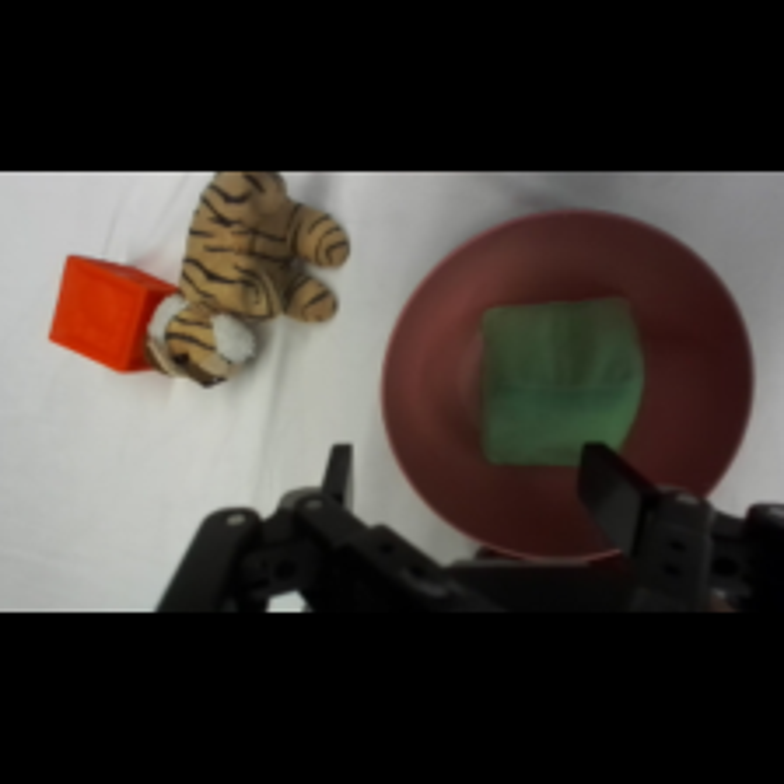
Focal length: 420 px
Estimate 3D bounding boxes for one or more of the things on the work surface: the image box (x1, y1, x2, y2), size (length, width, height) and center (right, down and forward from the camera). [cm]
- tiger plush toy: [147, 172, 350, 388], [12.4, 8.2, 7.6], [-8.5, -5.9, 25.5] cm

